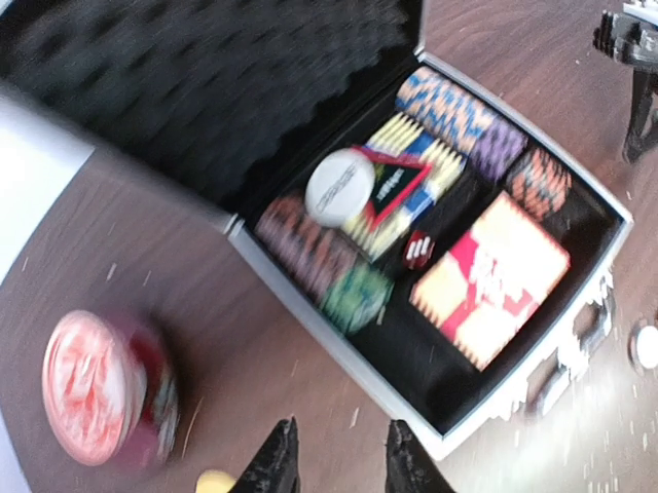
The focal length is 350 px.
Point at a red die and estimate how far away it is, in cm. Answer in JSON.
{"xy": [418, 249], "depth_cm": 22.2}
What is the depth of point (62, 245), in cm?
33.3
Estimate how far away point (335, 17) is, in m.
0.16
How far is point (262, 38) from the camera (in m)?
0.14
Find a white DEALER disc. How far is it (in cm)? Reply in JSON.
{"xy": [339, 189], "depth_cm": 22.6}
